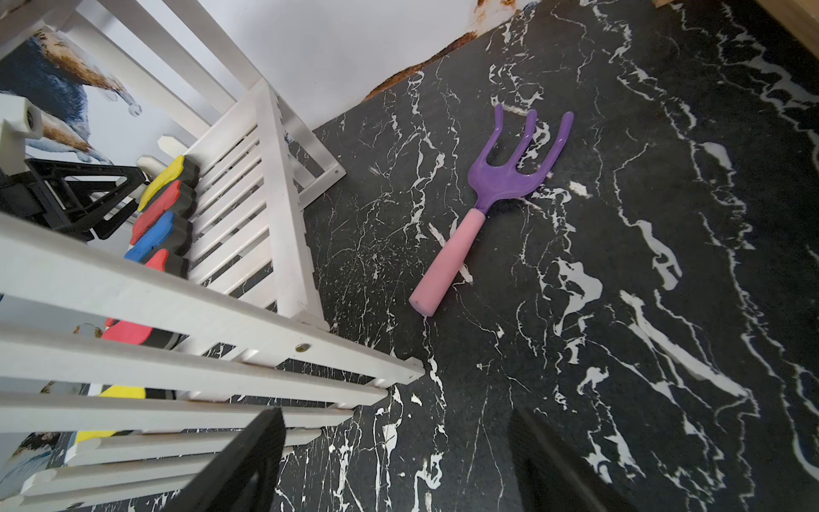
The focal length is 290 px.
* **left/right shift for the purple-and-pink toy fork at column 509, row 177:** 10.6 centimeters right
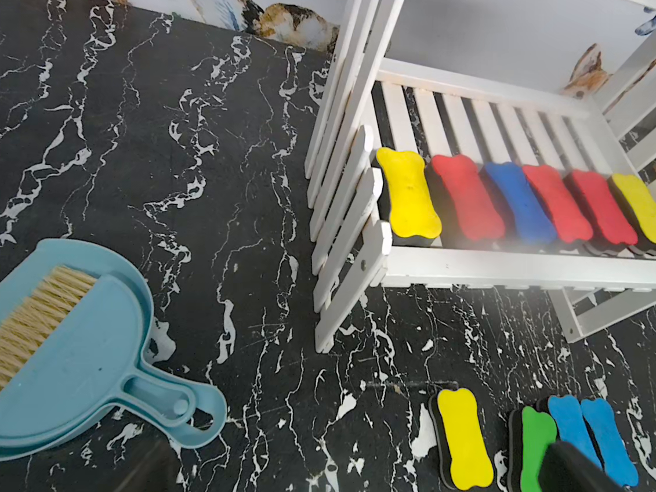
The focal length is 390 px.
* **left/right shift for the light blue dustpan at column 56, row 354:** 21.3 centimeters left
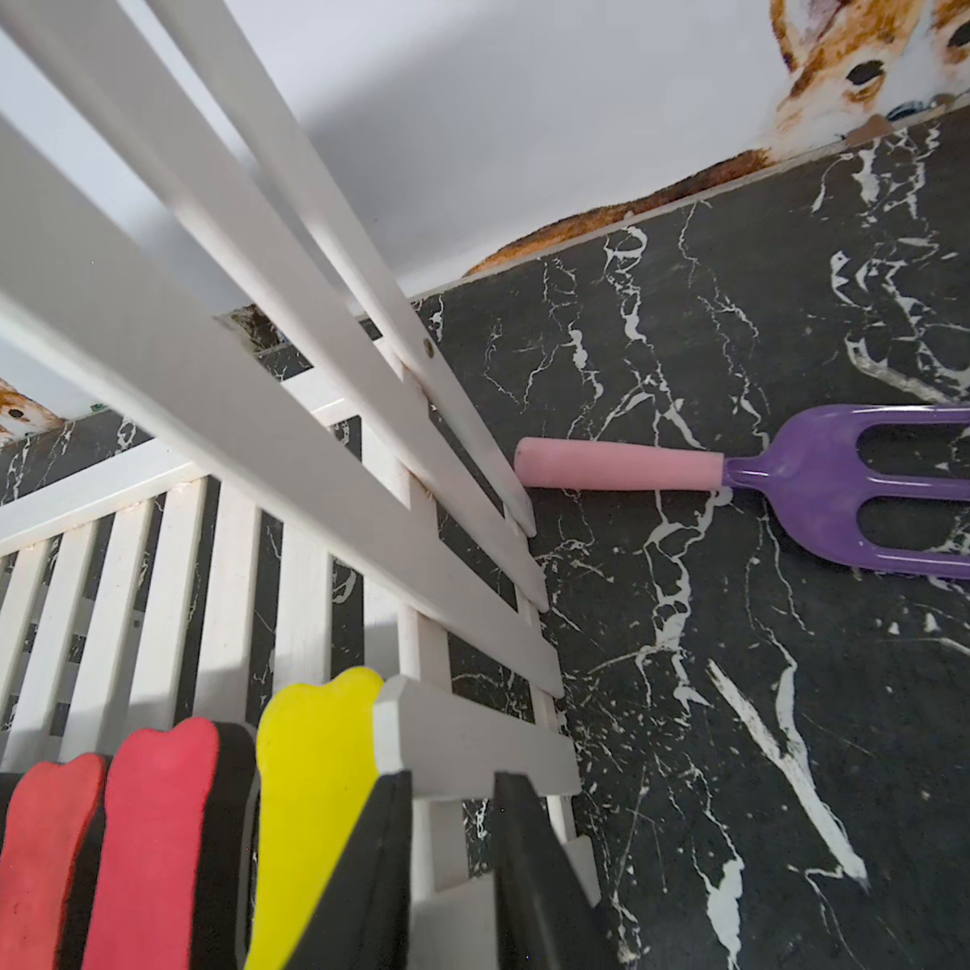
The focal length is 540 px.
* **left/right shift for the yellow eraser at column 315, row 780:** 3.3 centimeters left
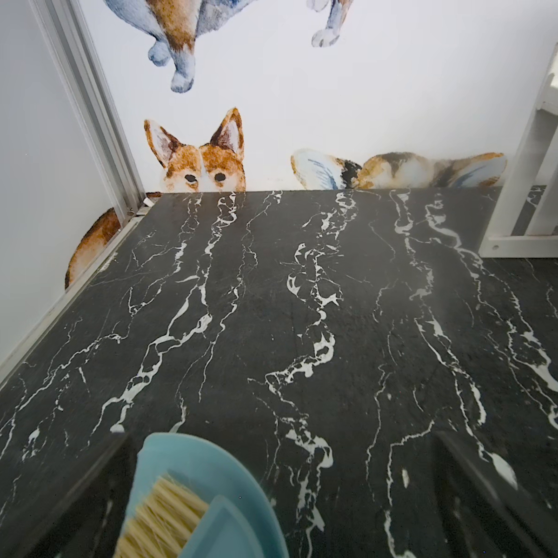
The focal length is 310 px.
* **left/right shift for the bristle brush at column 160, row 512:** 6.3 centimeters left
